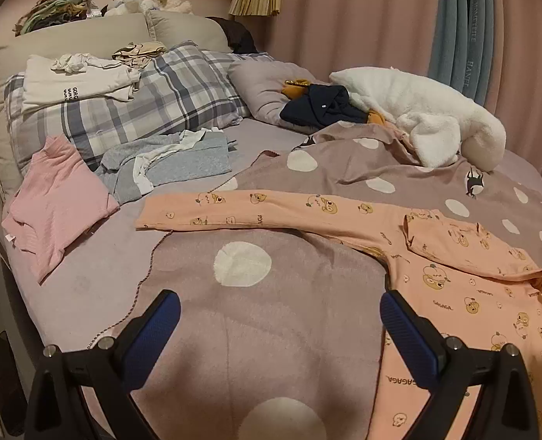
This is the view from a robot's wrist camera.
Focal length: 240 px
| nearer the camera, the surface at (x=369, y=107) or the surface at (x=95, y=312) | The surface at (x=95, y=312) |
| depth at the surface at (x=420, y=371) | 2.3in |
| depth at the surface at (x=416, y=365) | 2.4in |
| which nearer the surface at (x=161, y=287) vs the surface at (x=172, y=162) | The surface at (x=161, y=287) |
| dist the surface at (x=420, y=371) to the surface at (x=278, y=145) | 22.4in |
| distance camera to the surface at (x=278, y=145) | 22.6in |
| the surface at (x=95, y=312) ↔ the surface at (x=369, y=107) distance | 29.0in |
